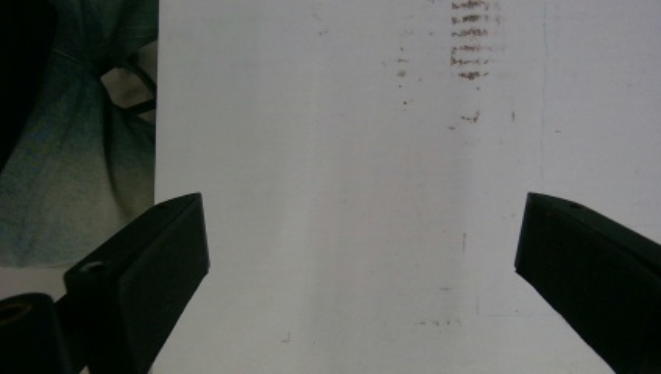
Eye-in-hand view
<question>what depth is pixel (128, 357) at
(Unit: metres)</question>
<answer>0.062</answer>
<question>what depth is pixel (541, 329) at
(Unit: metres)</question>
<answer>0.272</answer>
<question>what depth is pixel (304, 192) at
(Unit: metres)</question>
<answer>0.260</answer>
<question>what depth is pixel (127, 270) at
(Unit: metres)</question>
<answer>0.061</answer>
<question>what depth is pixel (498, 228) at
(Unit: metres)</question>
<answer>0.269</answer>
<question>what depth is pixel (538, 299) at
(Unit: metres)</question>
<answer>0.271</answer>
